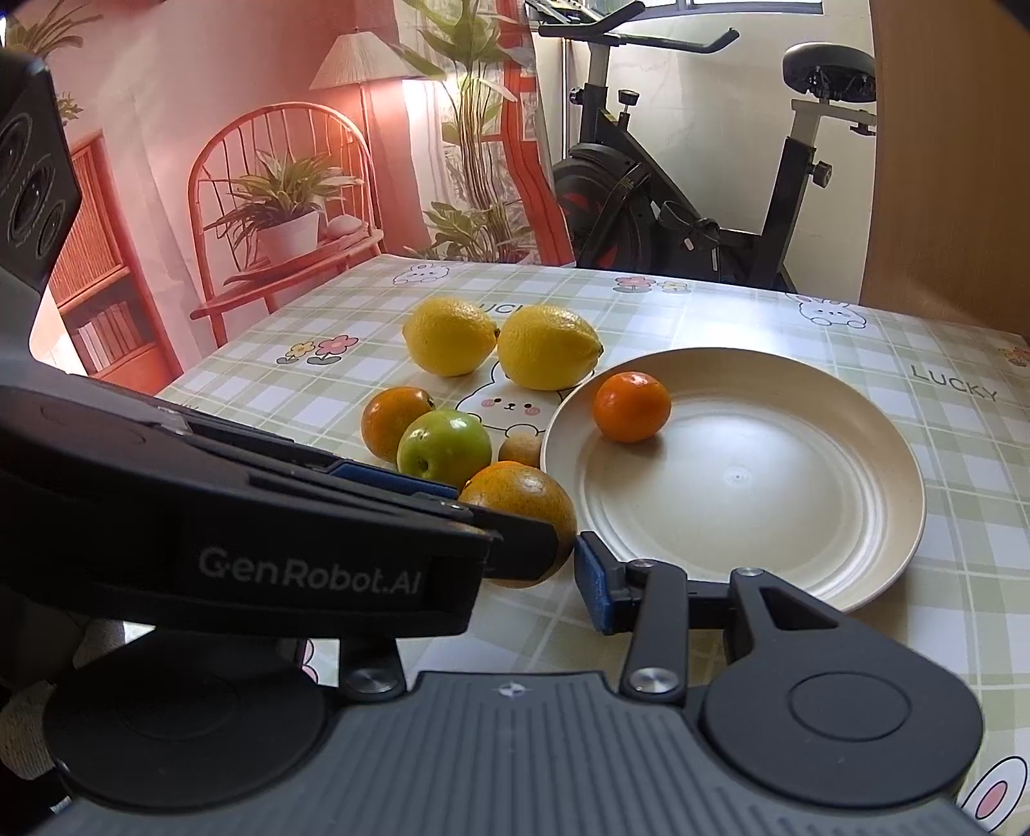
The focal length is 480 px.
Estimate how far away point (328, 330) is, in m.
0.447
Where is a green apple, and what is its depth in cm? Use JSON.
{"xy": [445, 445], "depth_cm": 21.8}
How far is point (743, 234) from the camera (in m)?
0.899
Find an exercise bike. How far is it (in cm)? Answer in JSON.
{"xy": [631, 218], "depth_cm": 108.9}
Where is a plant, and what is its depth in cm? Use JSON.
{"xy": [291, 187], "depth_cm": 78.1}
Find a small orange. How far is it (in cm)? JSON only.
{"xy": [631, 402], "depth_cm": 23.6}
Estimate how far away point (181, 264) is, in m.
0.699
